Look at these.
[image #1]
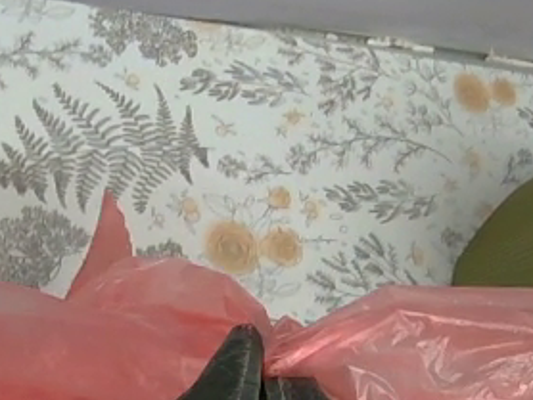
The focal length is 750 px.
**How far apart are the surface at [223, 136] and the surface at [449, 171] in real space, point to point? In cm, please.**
20.9cm

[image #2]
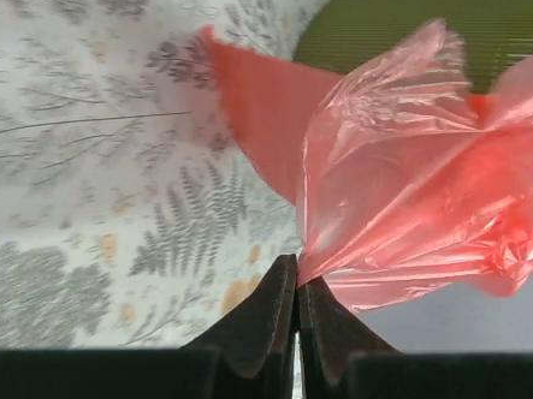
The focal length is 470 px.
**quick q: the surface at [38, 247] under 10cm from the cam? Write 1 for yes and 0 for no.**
0

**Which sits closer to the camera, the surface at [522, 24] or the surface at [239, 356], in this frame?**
The surface at [239, 356]

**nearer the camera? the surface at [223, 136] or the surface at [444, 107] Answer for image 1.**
The surface at [223, 136]

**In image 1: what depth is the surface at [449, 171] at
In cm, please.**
65.0cm

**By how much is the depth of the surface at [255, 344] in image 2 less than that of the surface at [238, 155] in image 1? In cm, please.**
48.6cm

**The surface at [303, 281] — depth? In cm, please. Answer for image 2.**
11.9cm

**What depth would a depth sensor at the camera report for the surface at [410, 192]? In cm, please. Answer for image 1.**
62.4cm

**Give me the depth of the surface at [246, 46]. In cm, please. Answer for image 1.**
60.0cm

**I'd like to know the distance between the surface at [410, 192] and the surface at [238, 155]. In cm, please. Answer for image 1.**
15.4cm

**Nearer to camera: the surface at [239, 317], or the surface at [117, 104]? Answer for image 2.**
The surface at [239, 317]

